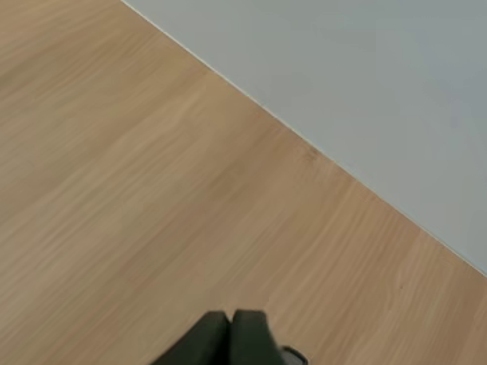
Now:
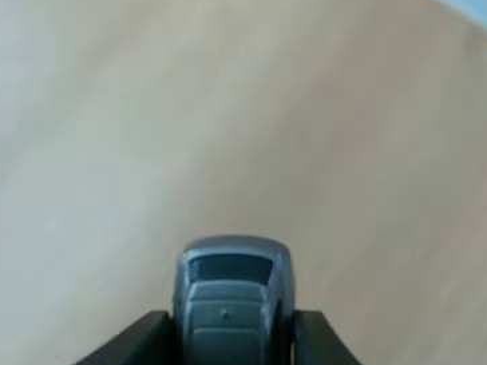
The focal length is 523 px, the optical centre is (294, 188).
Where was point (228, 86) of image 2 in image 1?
[114, 98]
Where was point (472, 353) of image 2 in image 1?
[273, 241]
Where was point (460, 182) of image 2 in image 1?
[260, 155]
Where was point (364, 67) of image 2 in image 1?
[200, 93]
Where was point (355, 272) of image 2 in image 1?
[202, 200]
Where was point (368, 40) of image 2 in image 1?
[201, 79]
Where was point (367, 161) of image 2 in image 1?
[205, 142]
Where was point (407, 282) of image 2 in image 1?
[233, 206]
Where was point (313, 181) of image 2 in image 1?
[173, 152]
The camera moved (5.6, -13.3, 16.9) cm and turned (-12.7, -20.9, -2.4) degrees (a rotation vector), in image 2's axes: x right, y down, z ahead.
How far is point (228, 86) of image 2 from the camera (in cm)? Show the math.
Match in image 1: (114, 98)
Lens distortion: small
Without the rotation = (114, 98) rotated by (12.7, 20.9, 2.4) degrees = (314, -24)
Parallax in y = -24 - 86 = -110 px
Pixels from centre = -24 - 188 = -212 px
Depth = (focal length * move down - pixels from centre * move ahead) / parallax = (523 * (-13.3) - (-212) * 16.9) / (-110) = (-6955.9 - (-3582.8)) / (-110) = -3373.1 / (-110) = 30.7 cm
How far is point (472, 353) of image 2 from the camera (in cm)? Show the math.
Match in image 1: (273, 241)
Lens distortion: small
Without the rotation = (273, 241) rotated by (12.7, 20.9, 2.4) degrees = (471, 126)
Parallax in y = 126 - 353 = -227 px
Pixels from centre = 126 - 188 = -62 px
Depth = (focal length * move down - pixels from centre * move ahead) / parallax = (523 * (-13.3) - (-62) * 16.9) / (-227) = (-6955.9 - (-1047.8)) / (-227) = -5908.1 / (-227) = 26.0 cm
